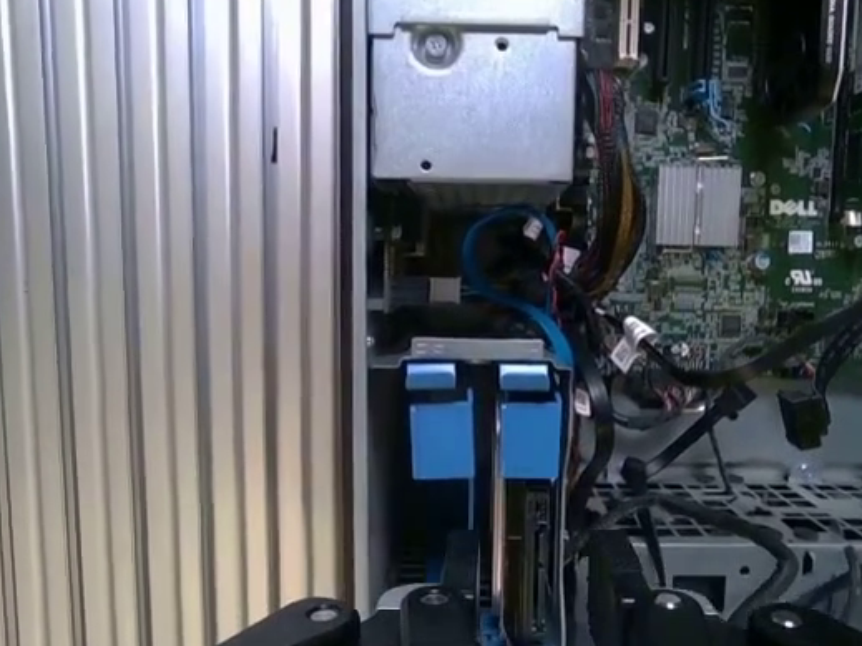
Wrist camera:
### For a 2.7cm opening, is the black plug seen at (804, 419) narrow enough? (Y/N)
Y

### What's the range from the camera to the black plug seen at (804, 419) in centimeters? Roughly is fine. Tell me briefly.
The z-distance from the camera to the black plug seen at (804, 419) is 17cm.

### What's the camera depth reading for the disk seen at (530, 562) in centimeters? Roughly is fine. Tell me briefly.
The disk seen at (530, 562) is at a depth of 23cm.

